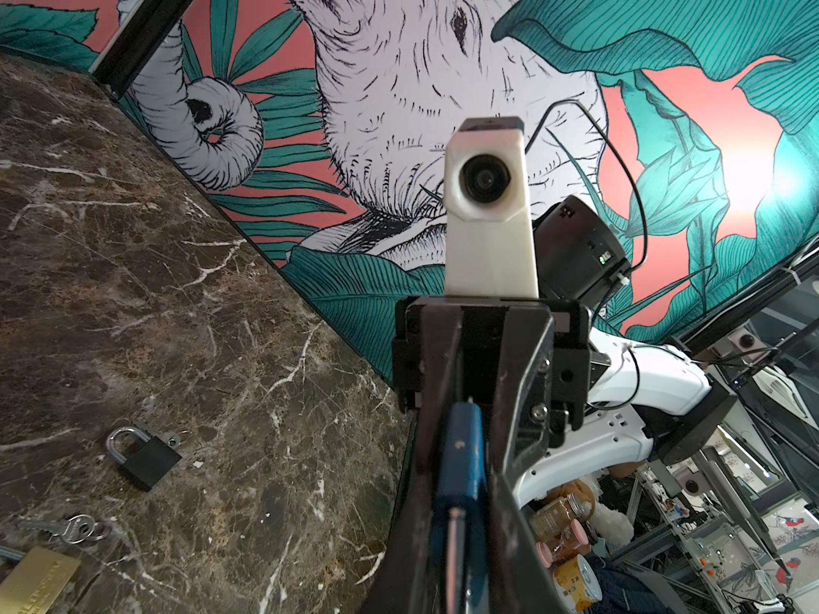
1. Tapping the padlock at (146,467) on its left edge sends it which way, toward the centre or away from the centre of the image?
toward the centre
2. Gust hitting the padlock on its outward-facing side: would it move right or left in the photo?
right
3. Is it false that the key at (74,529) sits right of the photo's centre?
yes
